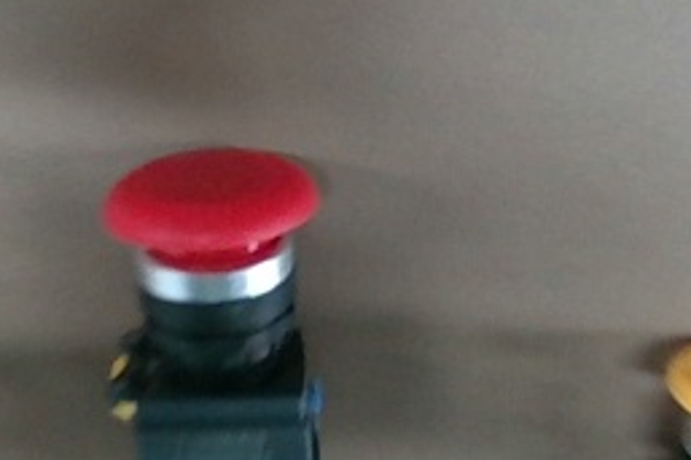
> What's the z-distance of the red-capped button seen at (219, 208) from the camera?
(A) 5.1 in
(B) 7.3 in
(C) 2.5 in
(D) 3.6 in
B
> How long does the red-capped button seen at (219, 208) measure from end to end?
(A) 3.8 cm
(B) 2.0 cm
A
